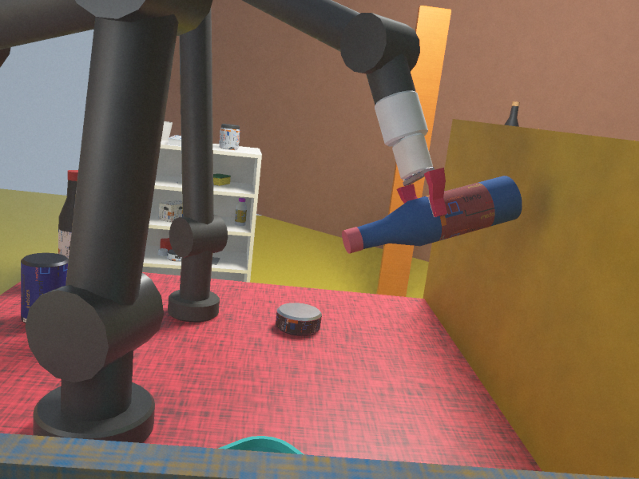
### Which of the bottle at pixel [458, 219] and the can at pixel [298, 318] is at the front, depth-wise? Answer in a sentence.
Of the bottle at pixel [458, 219] and the can at pixel [298, 318], nearest the camera position is the bottle.

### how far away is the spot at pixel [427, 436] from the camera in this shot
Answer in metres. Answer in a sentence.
In this image, the depth of the spot at pixel [427, 436] is roughly 0.773 meters.

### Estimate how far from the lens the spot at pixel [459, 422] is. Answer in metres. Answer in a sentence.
The depth of the spot at pixel [459, 422] is 0.817 meters.

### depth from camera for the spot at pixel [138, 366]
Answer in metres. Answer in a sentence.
The camera is separated from the spot at pixel [138, 366] by 0.867 meters.

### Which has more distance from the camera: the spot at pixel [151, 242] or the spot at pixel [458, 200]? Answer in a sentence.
Between the spot at pixel [458, 200] and the spot at pixel [151, 242], the greater distance from the camera belongs to the spot at pixel [151, 242].

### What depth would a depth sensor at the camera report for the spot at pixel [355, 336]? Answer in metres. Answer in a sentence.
In this image, the depth of the spot at pixel [355, 336] is roughly 1.080 meters.

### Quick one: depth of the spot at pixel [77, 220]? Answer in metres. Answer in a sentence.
The distance between the lens and the spot at pixel [77, 220] is 0.608 meters.

